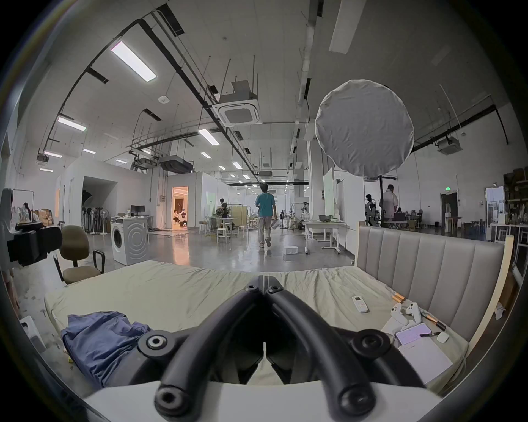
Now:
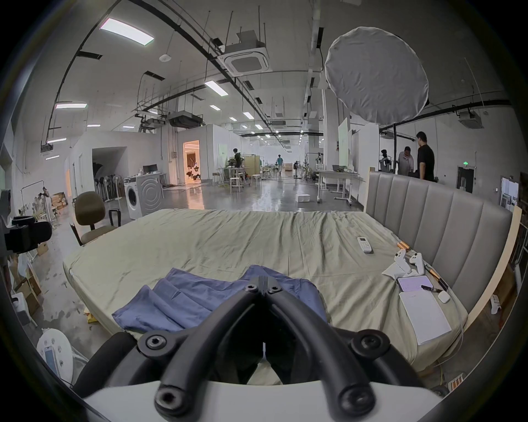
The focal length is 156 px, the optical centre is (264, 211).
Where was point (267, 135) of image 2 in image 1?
[254, 185]
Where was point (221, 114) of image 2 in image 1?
[211, 162]
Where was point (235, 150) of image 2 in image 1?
[222, 200]
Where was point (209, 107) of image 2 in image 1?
[200, 154]
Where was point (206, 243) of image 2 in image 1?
[196, 311]
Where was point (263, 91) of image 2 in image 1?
[252, 142]
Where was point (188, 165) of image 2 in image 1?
[176, 210]
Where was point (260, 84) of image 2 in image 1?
[250, 135]
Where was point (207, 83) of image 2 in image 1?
[200, 131]
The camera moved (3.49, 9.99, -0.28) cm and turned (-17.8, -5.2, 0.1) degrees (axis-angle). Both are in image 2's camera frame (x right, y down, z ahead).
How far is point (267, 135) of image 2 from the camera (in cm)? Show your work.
Same point in image 1: (254, 185)
Lens distortion: too large to triangulate
Depth by eye ≈ 752.1 cm
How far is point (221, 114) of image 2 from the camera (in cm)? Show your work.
Same point in image 1: (211, 162)
Lens distortion: too large to triangulate
Depth by eye ≈ 702.6 cm
